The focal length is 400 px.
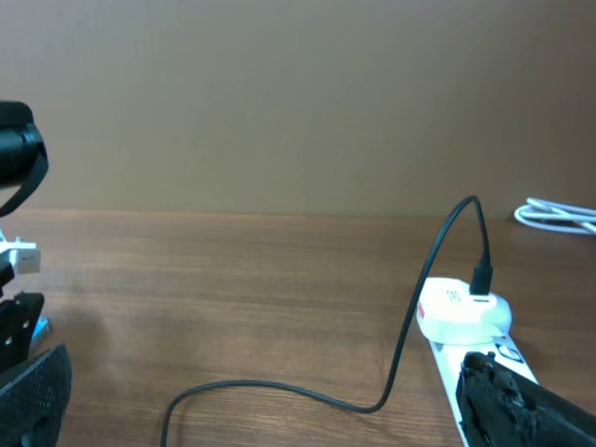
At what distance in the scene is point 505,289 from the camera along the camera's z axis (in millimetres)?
462

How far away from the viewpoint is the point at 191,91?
56.8 centimetres

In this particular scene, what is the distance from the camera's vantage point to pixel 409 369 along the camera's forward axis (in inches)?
13.76

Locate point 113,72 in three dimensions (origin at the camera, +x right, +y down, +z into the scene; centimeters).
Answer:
(-26.6, -21.8, 55.7)

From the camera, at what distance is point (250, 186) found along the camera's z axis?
2.066 ft

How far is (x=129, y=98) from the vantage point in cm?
57.3

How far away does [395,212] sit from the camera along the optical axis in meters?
0.645

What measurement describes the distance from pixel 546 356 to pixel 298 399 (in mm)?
224

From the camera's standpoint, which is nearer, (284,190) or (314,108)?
(314,108)

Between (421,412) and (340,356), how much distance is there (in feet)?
0.258

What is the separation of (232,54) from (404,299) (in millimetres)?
388

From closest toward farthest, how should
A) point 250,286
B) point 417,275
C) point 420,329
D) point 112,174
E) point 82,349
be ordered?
1. point 82,349
2. point 420,329
3. point 250,286
4. point 417,275
5. point 112,174

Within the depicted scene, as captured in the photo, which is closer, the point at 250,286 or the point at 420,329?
the point at 420,329

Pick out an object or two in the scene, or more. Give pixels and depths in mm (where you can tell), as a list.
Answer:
- charger cable (306,391)
- socket (468,314): 335 mm

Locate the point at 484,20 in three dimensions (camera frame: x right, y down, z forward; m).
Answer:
(0.235, -0.257, 0.526)

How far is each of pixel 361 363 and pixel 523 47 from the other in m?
0.458

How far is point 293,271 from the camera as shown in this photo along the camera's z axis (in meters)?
0.489

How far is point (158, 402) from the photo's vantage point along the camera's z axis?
307mm
